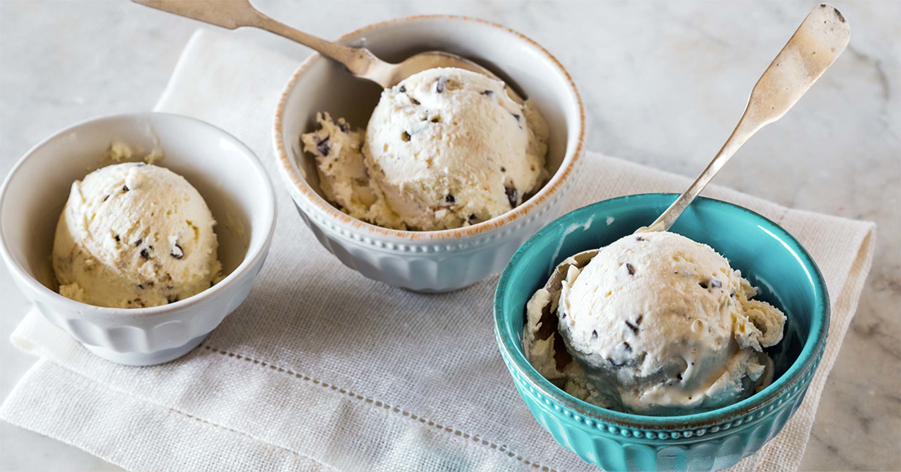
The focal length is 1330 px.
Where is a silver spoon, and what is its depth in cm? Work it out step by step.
Location: (759, 109)
Opposite edges: (553, 290), (845, 20)
Size in pixels = √((845 − 553)² + (290 − 20)²) = 398 px
Actual size ≈ 14.2 cm
Depth = focal length × actual size / size in pixels = 1330 × 14.2 / 398 = 47.5 cm
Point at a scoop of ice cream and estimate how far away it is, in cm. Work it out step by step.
Location: (660, 328)
Opposite edges: (529, 312), (777, 340)
Size in pixels = √((777 − 529)² + (340 − 312)²) = 250 px
Actual size ≈ 8.3 cm
Depth = focal length × actual size / size in pixels = 1330 × 8.3 / 250 = 44.2 cm
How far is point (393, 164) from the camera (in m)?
0.50
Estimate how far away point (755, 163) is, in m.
0.61
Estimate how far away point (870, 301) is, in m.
0.53
